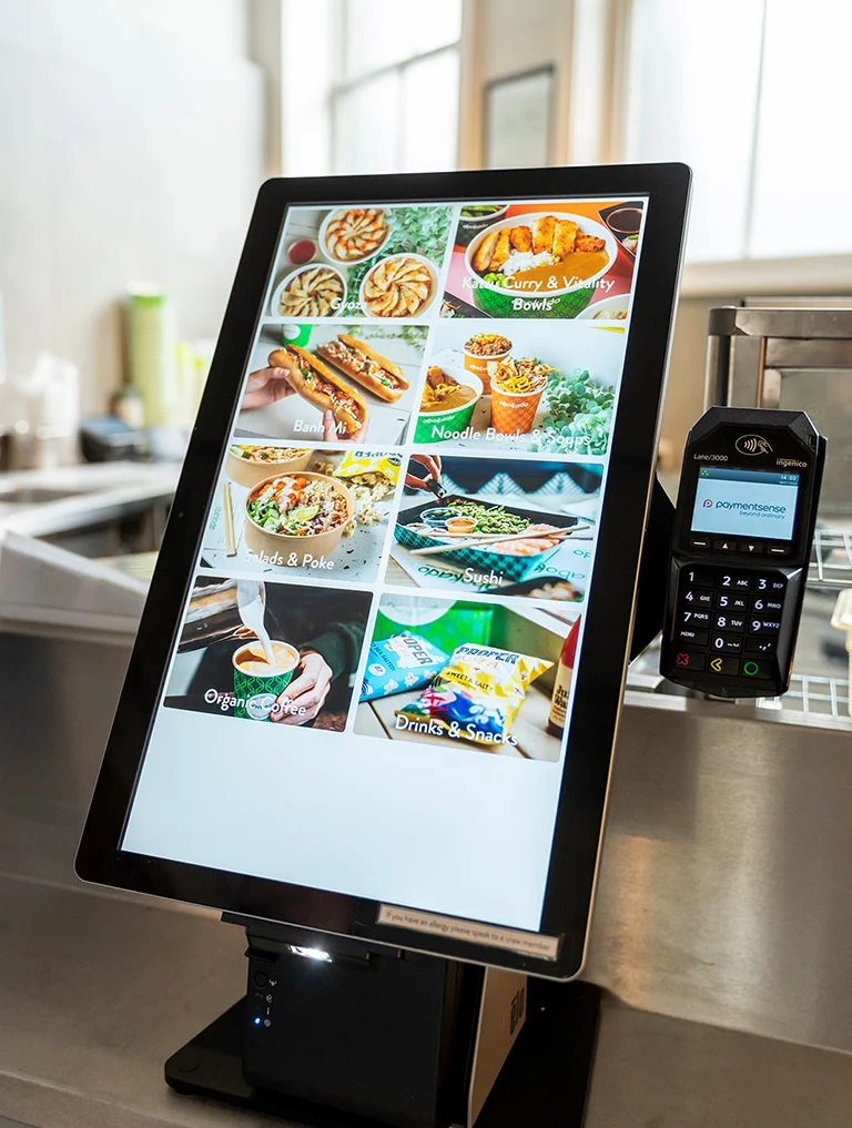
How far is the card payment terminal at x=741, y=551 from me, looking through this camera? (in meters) 0.892 meters
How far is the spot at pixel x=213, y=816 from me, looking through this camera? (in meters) 0.840 meters
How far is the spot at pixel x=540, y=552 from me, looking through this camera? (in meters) 0.843 meters
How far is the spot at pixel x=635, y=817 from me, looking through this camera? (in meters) 0.983 meters
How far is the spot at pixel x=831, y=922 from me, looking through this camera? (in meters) 0.944 meters
